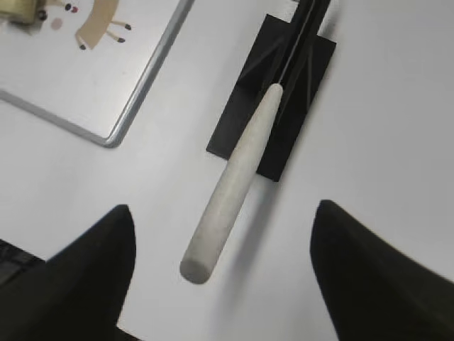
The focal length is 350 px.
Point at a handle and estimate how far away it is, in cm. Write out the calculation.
Position in the image: (221, 212)
Opposite edges: (190, 281), (279, 84)
Size in the image = √((279 - 190)² + (281 - 84)²) = 216 px
True size ≈ 12.8 cm
Depth = focal length × true size / size in the image = 350 × 12.8 / 216 = 20.7 cm
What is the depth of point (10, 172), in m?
0.343
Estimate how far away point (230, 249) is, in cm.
33.8
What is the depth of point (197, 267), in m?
0.193
